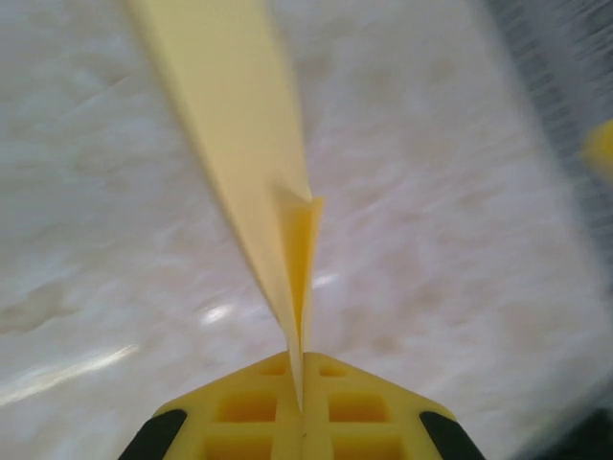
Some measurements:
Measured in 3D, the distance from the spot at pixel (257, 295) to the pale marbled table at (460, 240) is 23.6 cm.
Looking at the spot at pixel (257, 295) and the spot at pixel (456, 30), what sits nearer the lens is the spot at pixel (257, 295).
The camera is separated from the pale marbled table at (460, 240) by 41.1 cm.
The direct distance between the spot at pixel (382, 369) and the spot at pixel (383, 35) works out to 36.9 cm.
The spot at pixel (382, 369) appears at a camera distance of 34.2 cm.
